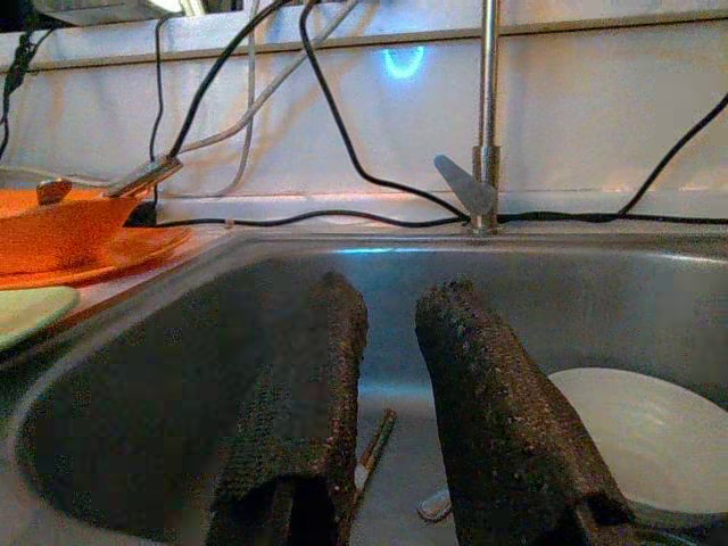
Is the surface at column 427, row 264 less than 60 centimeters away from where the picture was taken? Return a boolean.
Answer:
true
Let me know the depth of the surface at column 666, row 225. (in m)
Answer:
~0.462 meters
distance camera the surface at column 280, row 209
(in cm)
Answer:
~55.4 centimeters
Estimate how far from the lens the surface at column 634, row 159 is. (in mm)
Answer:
~480 millimeters
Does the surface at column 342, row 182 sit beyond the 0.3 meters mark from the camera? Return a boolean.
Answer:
true
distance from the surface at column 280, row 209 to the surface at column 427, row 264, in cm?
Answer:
~20.7 centimeters
